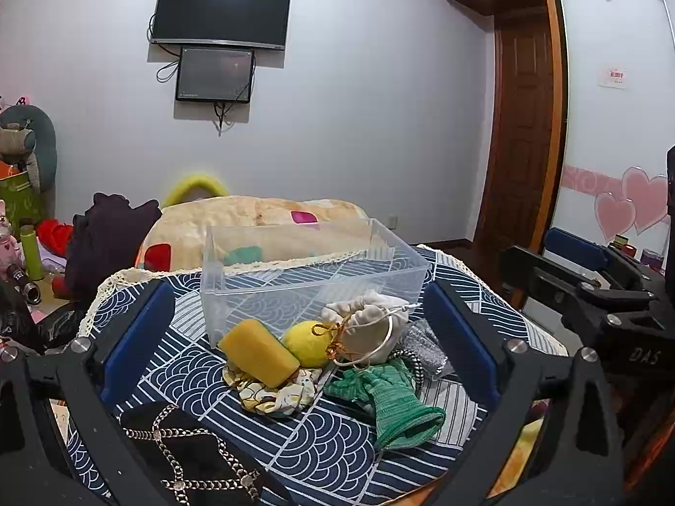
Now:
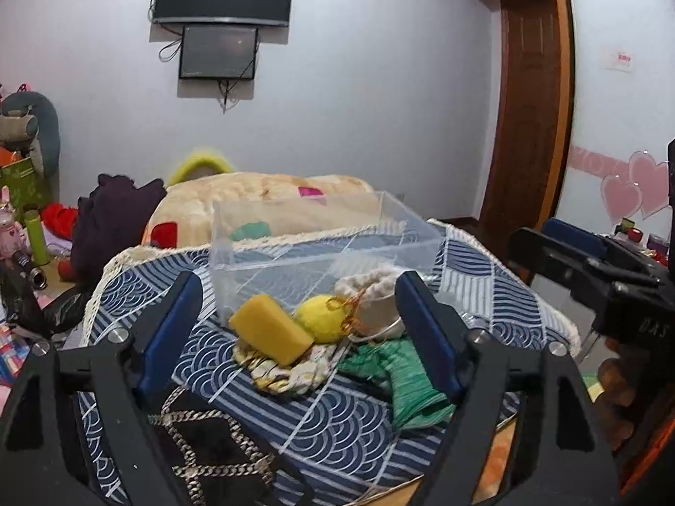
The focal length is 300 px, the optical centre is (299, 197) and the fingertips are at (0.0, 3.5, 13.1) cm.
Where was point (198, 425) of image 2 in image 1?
[186, 441]
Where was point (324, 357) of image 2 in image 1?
[310, 380]
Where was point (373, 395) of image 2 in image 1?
[357, 417]
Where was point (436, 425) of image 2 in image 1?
[418, 446]
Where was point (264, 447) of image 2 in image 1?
[248, 465]
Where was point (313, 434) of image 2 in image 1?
[298, 453]
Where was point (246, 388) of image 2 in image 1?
[234, 409]
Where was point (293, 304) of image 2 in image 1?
[281, 328]
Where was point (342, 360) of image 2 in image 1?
[327, 383]
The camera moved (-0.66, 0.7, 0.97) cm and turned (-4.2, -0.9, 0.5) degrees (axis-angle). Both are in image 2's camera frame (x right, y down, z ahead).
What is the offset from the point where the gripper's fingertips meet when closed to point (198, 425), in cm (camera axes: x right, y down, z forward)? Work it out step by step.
Same point in image 1: (186, 441)
Lens distortion: too large to triangulate
Depth ≈ 14.2 cm
Right of the camera ≈ -6.5 cm
Down from the camera ≈ 14.6 cm
Offset = (right, down, depth) - fingertips = (-6.5, 14.6, 14.2) - (0.0, 3.5, 13.1) = (-6.5, 11.1, 1.1) cm
Is that point where the fingertips would close? no
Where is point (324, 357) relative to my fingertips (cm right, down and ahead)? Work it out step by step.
Same point in image 1: (310, 380)
Lens distortion: too large to triangulate
Depth ≈ 23.2 cm
Right of the camera ≈ 2.1 cm
Down from the camera ≈ 13.8 cm
Offset = (right, down, depth) - fingertips = (2.1, 13.8, 23.2) - (0.0, 3.5, 13.1) = (2.1, 10.3, 10.1) cm
Is that point where the fingertips would close? no
